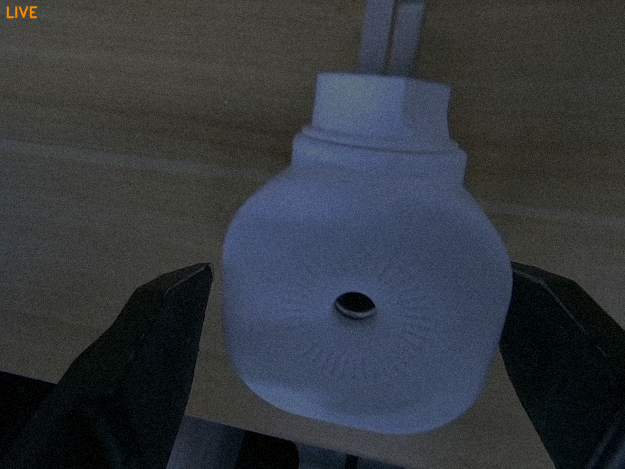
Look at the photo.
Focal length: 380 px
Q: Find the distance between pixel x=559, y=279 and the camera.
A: Approximately 3.1 in.
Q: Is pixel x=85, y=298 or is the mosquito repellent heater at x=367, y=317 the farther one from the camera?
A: Pixel x=85, y=298 is the farther one.
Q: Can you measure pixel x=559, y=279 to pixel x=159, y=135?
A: They're about 4.4 in apart.
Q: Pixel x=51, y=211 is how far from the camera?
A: It's roughly 5.4 in from the lens.
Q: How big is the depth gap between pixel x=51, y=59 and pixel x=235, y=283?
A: Something like 1.4 in.
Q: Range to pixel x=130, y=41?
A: About 4.3 in.
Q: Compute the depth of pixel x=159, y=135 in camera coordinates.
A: Roughly 4.6 in.
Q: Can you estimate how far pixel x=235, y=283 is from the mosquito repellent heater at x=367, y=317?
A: roughly 1.1 in
